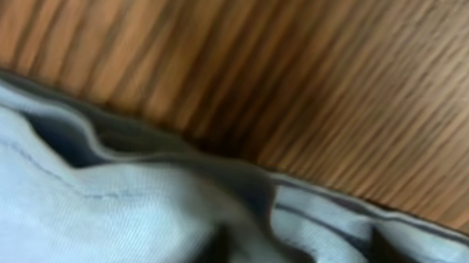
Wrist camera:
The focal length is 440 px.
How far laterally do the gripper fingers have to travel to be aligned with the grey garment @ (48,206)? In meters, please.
0.064 to the left

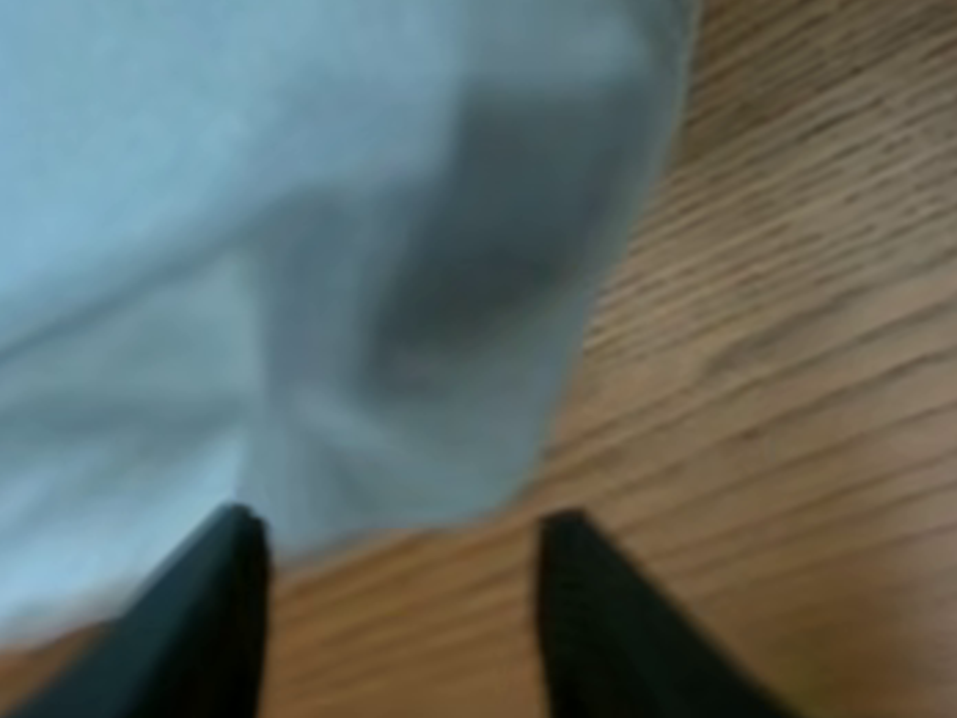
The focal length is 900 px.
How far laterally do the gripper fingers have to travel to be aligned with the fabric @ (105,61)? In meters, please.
0.053 to the left

